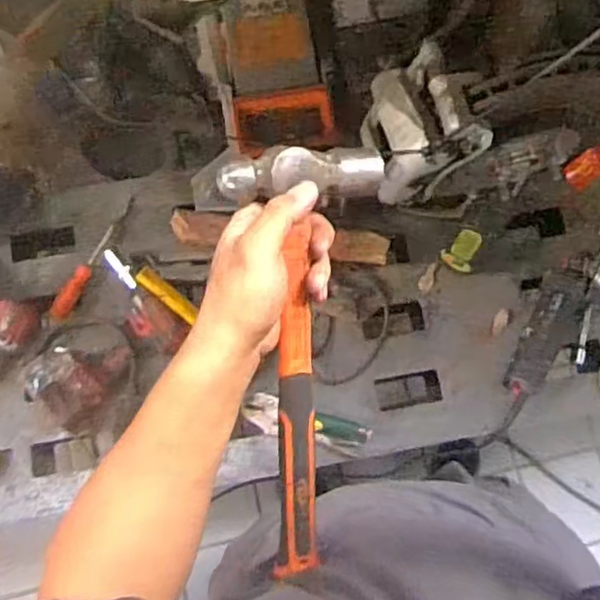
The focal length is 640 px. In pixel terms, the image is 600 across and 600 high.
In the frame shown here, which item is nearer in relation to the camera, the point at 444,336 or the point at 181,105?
the point at 444,336

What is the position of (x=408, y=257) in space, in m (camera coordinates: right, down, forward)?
(0.188, -0.074, 1.113)

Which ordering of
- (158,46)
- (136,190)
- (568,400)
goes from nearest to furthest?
(136,190)
(158,46)
(568,400)

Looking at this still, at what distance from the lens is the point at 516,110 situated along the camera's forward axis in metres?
1.095

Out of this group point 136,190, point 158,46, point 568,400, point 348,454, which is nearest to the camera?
point 348,454

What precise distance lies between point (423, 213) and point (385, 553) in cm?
75.0

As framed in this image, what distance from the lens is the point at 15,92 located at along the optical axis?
1.695 m

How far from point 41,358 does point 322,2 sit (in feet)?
2.419

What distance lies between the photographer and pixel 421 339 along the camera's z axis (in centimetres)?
110.0

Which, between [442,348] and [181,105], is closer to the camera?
[442,348]

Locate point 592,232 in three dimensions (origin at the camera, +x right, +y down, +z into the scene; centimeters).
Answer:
(52.2, -12.0, 114.7)

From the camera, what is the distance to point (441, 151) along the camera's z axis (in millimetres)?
671

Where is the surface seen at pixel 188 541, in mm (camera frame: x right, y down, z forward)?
(-79, 171, 456)

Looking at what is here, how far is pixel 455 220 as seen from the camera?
3.601 ft

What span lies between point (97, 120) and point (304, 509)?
110.0 centimetres

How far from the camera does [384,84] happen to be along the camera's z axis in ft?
2.371

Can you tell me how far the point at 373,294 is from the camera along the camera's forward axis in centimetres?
110.1

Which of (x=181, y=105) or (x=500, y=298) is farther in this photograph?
(x=181, y=105)

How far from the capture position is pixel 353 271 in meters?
1.078

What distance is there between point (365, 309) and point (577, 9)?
0.536 meters

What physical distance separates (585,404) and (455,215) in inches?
31.07

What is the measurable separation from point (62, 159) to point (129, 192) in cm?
79.0

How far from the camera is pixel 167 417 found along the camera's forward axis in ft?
1.357
